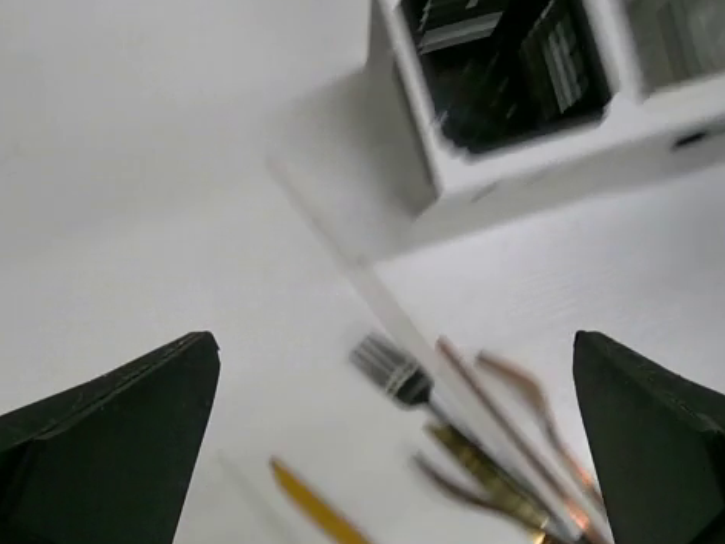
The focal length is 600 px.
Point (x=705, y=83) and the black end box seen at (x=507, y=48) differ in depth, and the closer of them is point (x=705, y=83).
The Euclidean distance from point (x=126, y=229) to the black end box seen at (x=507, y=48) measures 0.263 metres.
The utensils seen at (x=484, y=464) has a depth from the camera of 0.388 metres.
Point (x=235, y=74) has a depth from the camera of 0.396 metres.
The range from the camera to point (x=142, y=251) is 0.394 metres.
